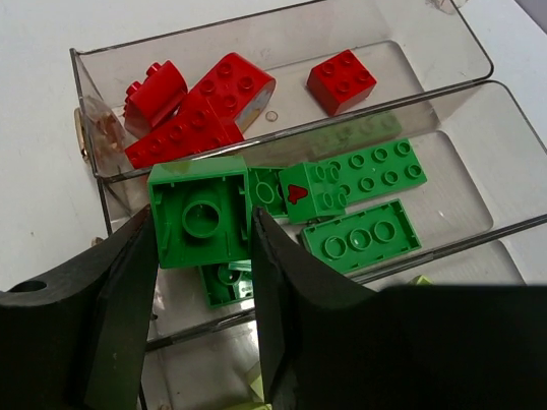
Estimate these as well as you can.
Would sliding the green fragment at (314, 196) leftward in the image start closing the horizontal gap to the square green brick at (200, 207)?

Yes

If the square green brick at (200, 207) is towed to the left on screen, is it being pulled toward the green fragment?

No

A helper must lay a rope straight from the camera to one object. Which requires the longest rope, the green fragment or the square green brick at (200, 207)?

The green fragment

